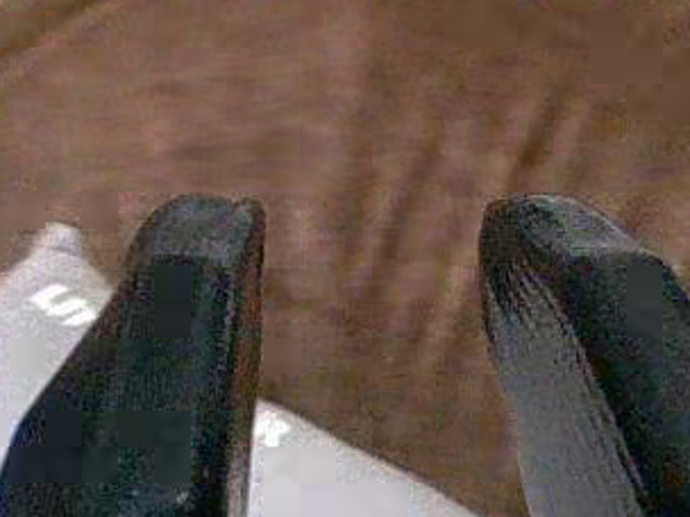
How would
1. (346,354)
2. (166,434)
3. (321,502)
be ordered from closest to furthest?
(166,434) → (321,502) → (346,354)

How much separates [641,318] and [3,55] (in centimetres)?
50.7

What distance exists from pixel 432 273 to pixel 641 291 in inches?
17.98

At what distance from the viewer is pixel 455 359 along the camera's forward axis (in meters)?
0.540

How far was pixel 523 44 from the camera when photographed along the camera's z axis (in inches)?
19.31

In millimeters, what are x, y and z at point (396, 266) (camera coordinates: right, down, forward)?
(29, 4, 540)

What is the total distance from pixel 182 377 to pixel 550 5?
0.461m

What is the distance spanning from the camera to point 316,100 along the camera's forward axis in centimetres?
52.5

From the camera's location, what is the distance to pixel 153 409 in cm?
6.3

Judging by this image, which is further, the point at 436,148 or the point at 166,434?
the point at 436,148

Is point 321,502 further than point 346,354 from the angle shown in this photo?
No

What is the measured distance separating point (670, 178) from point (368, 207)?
164 mm

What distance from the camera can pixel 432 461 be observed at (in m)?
0.576

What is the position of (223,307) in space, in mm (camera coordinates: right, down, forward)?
(-9, 4, 72)

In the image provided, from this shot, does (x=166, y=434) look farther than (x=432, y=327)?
No

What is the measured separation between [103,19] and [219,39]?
68 millimetres

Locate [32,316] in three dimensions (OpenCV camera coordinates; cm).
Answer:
(-17.0, 3.1, 50.0)

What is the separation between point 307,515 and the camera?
1.476 ft

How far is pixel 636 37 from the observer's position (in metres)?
0.471

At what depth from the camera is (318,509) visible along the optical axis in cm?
45.4

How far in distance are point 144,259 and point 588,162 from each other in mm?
433

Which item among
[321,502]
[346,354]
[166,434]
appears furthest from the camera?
[346,354]

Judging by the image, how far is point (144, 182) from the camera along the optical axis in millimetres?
530
